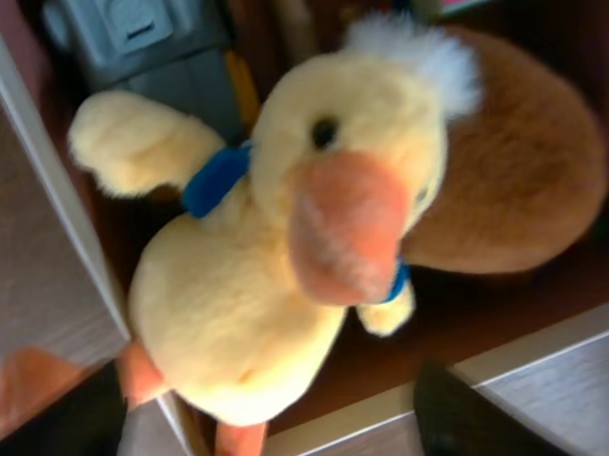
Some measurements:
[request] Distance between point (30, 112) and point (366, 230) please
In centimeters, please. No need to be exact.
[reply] 9 centimeters
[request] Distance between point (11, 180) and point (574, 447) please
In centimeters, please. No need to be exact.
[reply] 36 centimeters
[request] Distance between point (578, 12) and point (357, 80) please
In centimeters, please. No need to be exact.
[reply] 12 centimeters
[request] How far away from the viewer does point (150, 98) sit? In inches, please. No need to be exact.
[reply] 5 inches
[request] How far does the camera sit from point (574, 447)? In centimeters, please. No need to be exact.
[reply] 29 centimeters
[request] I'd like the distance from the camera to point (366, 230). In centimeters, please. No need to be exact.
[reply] 9 centimeters
